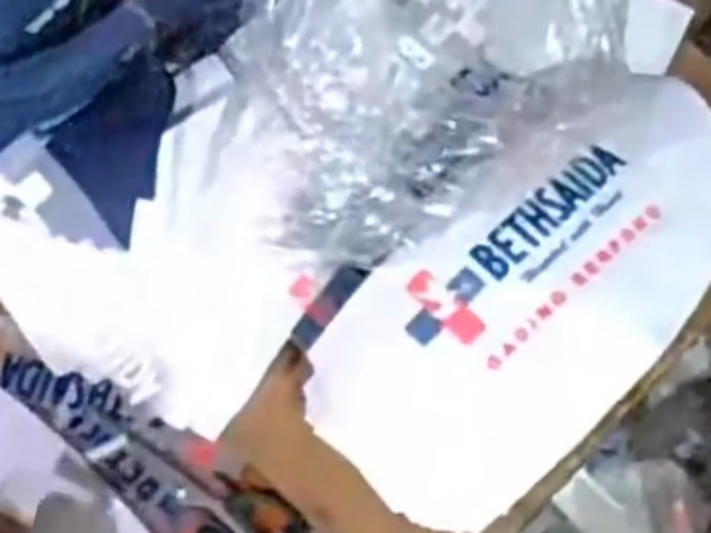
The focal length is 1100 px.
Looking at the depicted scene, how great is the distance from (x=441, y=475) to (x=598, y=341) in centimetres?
11.1

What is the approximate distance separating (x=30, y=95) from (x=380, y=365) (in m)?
0.273

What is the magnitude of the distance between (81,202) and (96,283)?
4.7 cm

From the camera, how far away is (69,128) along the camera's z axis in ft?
2.151

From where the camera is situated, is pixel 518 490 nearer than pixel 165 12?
Yes

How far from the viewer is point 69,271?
642 millimetres

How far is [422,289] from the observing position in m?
0.588

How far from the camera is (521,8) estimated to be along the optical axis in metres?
0.664

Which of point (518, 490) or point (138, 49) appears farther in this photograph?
point (138, 49)

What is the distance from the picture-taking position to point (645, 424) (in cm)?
133.5

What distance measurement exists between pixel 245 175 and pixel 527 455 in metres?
0.232

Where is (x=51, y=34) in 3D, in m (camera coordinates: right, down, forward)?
(-0.182, -0.140, 0.677)

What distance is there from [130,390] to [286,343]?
0.094m

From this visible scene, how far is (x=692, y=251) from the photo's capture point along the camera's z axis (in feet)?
1.999

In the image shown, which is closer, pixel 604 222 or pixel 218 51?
pixel 604 222

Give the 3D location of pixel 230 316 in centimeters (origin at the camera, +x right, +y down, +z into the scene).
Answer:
(-7.2, 2.9, 64.4)

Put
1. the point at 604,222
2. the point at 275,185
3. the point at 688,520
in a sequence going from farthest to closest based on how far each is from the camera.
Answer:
1. the point at 688,520
2. the point at 275,185
3. the point at 604,222

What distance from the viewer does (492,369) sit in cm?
57.6

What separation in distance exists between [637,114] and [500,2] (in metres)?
0.110

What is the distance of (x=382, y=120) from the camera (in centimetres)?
67.6

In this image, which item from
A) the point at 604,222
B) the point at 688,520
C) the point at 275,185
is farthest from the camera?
the point at 688,520

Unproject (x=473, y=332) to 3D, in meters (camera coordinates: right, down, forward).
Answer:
(0.062, 0.035, 0.580)

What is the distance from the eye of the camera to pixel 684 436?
1.407 m
